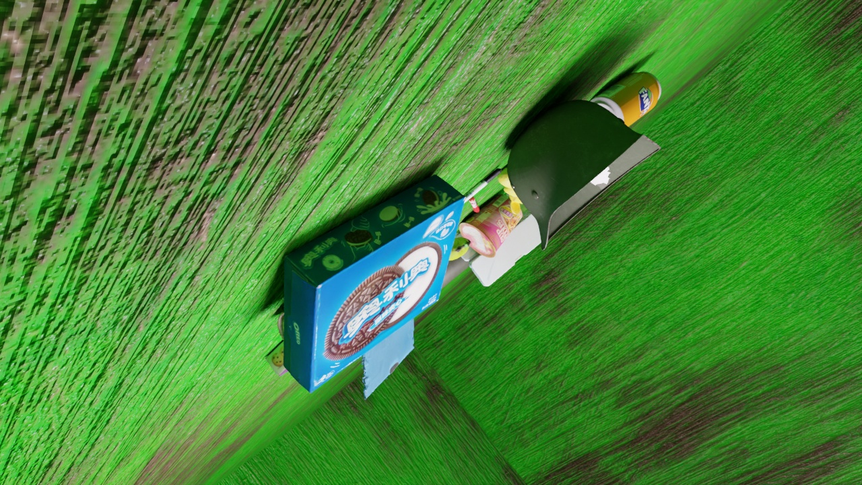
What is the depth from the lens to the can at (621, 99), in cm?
114.2
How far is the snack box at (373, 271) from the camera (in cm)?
74.5
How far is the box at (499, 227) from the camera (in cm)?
133.8
